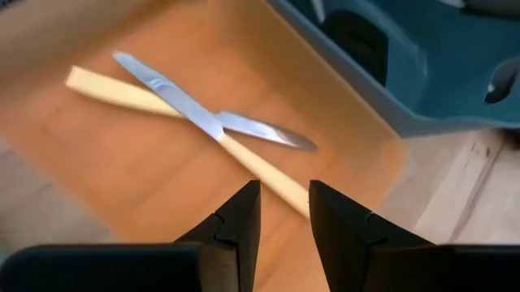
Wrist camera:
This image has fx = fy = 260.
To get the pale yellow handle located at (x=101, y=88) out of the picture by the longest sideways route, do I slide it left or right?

right

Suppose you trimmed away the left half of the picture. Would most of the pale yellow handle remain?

no

